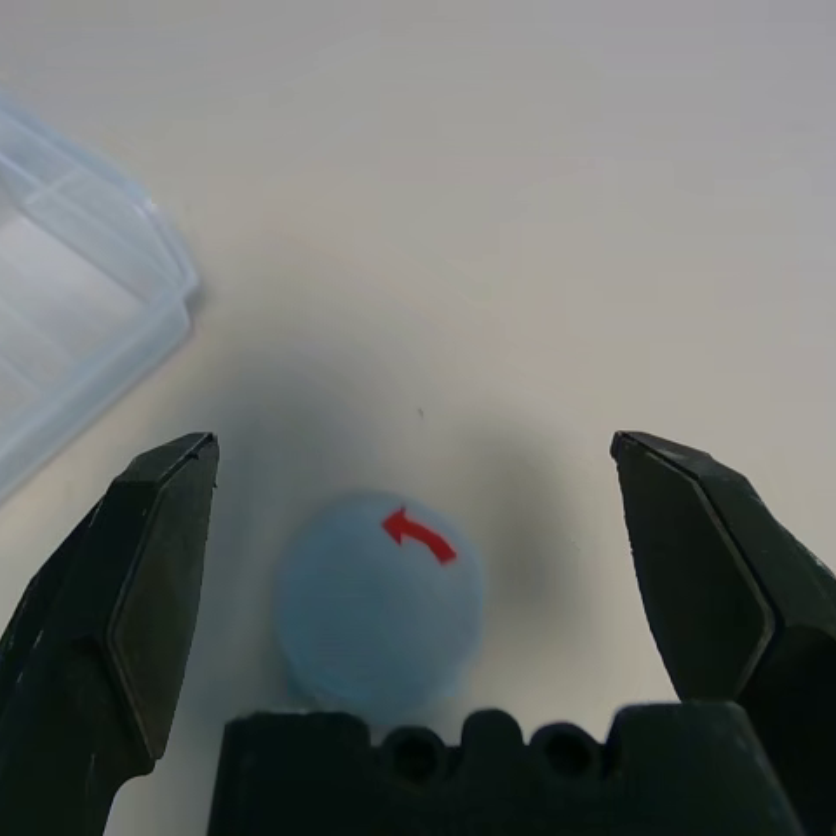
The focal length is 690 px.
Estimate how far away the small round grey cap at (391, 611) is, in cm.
17.1
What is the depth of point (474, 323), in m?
0.210
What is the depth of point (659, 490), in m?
0.107
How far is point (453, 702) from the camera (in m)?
0.154
